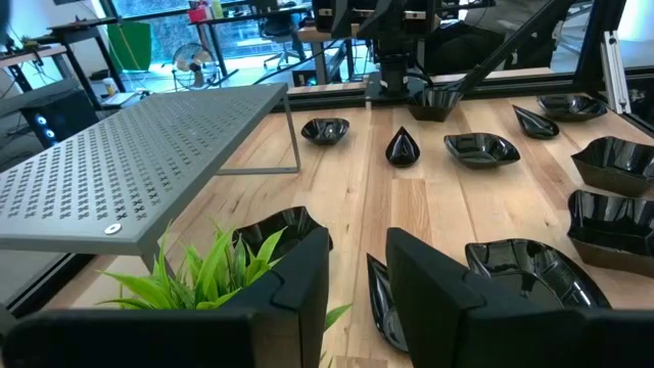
Along the tool axis, the dark plate at pixel 614,164 sits beyond the tool tip by 272 mm.
Seen from the wrist camera, the dark plate at pixel 614,164 is offset from the fingertips by 321 mm to the right.
